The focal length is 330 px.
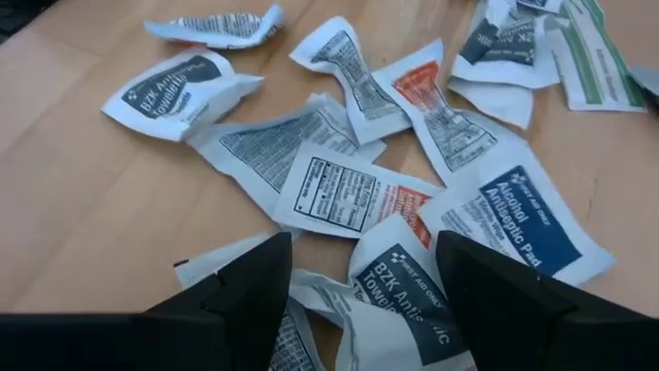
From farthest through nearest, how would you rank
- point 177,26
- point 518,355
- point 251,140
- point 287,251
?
point 177,26 > point 251,140 > point 287,251 > point 518,355

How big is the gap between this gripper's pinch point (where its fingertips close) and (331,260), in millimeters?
12

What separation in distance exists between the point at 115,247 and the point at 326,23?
120mm

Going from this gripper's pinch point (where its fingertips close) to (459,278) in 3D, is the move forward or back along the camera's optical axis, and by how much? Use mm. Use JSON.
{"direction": "back", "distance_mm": 20}

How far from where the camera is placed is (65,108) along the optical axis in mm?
133

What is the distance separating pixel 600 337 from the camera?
1.90 inches

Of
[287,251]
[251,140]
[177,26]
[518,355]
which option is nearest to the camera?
[518,355]

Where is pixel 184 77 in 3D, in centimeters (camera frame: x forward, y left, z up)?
(13.5, 5.9, 4.4)

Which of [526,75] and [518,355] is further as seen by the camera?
[526,75]

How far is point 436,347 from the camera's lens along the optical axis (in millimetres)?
96

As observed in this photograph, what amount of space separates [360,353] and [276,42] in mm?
130

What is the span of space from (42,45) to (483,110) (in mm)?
193

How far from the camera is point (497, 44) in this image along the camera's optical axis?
0.15 metres

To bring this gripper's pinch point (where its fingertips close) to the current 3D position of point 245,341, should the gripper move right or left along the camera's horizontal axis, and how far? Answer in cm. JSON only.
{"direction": "left", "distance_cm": 2.8}

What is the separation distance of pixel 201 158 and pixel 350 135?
0.187 feet

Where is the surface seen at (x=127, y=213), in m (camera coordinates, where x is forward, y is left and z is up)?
(0.115, 0.071, -0.010)

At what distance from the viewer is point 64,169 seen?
12.2 cm

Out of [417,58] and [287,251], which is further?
[417,58]

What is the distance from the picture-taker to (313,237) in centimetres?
11.5

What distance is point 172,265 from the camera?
0.357 feet

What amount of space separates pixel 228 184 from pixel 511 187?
10.4cm

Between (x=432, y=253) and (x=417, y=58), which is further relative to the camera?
(x=417, y=58)

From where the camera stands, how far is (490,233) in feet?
0.38

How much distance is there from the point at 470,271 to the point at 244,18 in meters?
0.14

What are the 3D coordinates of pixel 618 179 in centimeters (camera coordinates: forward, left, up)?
(12.9, -11.2, 0.3)

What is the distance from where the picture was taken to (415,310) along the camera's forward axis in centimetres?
10.1

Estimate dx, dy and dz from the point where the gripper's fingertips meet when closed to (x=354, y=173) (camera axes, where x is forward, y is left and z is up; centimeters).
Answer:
(1.3, 0.2, 2.3)
